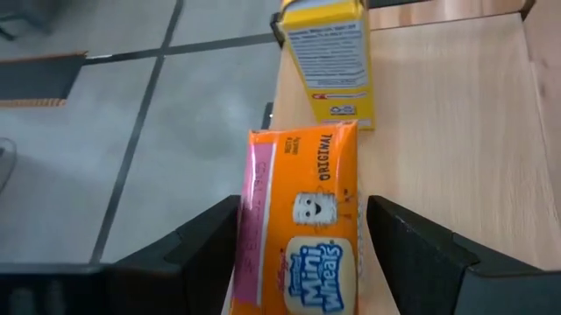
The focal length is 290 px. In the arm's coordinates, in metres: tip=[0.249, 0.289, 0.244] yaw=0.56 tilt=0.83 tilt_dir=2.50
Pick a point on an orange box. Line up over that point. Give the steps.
Orange box: at (301, 228)
Going straight down, the gripper lands at: (308, 209)
Error right in the picture: about 0.003 m
Error up in the picture: about -0.012 m
Picture right, in the arm's axes = (cos(yaw), sin(yaw)) = (cos(0.56), sin(0.56)) = (0.847, 0.531)
Picture up, in the arm's axes = (-sin(yaw), cos(yaw)) = (-0.531, 0.847)
Move = error right * picture right + error up * picture up = 0.003 * (0.847, 0.531) + (-0.012) * (-0.531, 0.847) = (0.009, -0.009) m
Goal = tip + move = (0.249, 0.289) + (0.009, -0.009) = (0.258, 0.280) m
Length of the move = sqrt(0.009^2 + (-0.009)^2) = 0.013 m
Lined up before the move (within 0.02 m)? 0.013 < 0.02, so yes
